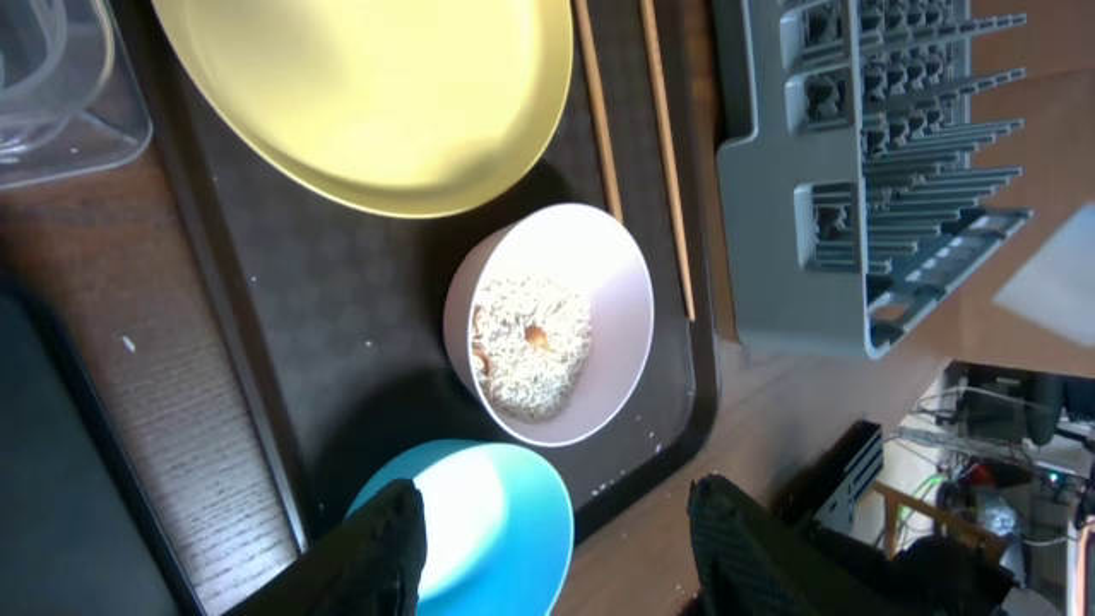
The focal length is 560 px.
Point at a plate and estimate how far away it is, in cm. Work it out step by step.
Location: (394, 96)
Opposite edges: (216, 108), (562, 108)
Apparent size = 562 - 216 = 346 px
Physical size ≈ 15.9 cm
Distance from the camera = focal length * physical size / apparent size = 560 * 15.9 / 346 = 25.7 cm
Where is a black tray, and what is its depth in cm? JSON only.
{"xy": [329, 276], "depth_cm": 24.3}
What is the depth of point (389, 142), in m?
0.253
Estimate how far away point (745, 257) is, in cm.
42.7
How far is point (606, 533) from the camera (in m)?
0.379
